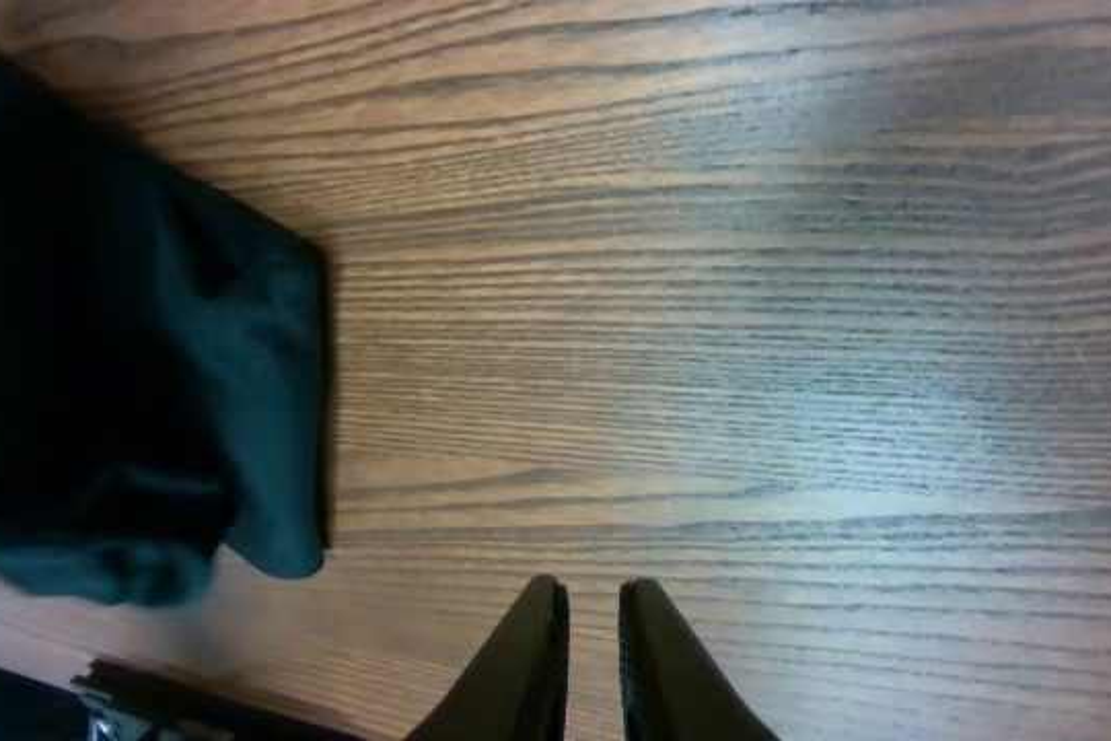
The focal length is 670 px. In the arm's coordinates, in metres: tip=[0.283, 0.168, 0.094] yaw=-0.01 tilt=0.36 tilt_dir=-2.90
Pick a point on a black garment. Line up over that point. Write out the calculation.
Black garment: at (132, 318)
Spot straight below the gripper: (723, 320)
Offset right in the image ~ -0.200 m
Offset up in the image ~ -0.022 m
Image right, in the arm's axes = (cos(yaw), sin(yaw)) = (cos(-0.01), sin(-0.01)) = (1.000, -0.010)
Image up, in the arm's axes = (-sin(yaw), cos(yaw)) = (0.010, 1.000)
Move = offset right * image right + offset up * image up = -0.200 * (1.000, -0.010) + (-0.022) * (0.010, 1.000) = (-0.200, -0.020) m
New position = tip + move = (0.283, 0.168) + (-0.200, -0.020) = (0.083, 0.148) m
Length of the move = sqrt((-0.200)**2 + (-0.020)**2) = 0.201 m
Lined up to begin with (within 0.02 m)? 0.201 >= 0.02, so no
